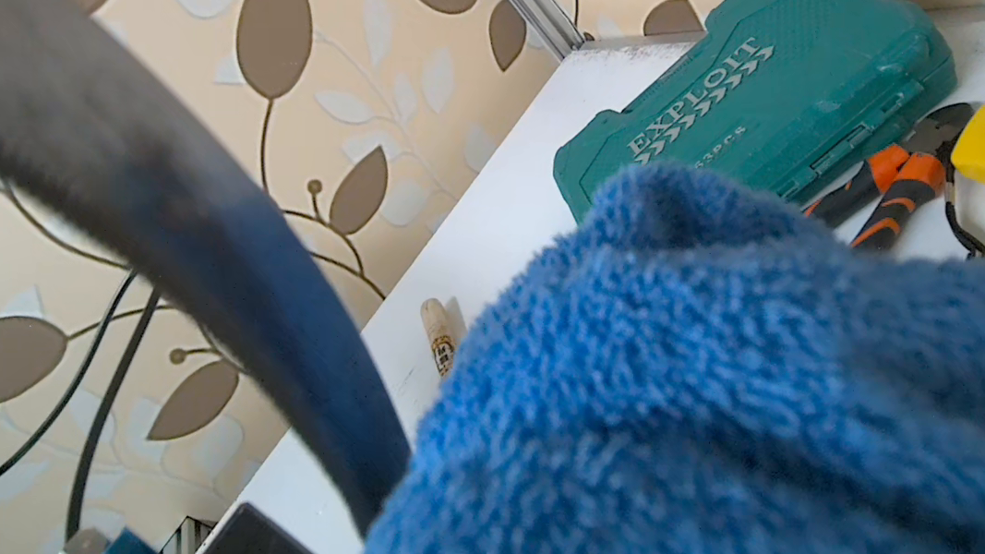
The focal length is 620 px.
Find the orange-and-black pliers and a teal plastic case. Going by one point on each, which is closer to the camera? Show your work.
Orange-and-black pliers: pixel (903, 172), depth ≈ 34.2 cm
Teal plastic case: pixel (817, 72), depth ≈ 38.2 cm
Depths: 34.2 < 38.2
Answer: orange-and-black pliers
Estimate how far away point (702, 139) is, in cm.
41.9
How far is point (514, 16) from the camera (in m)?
0.849
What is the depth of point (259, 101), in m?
0.726
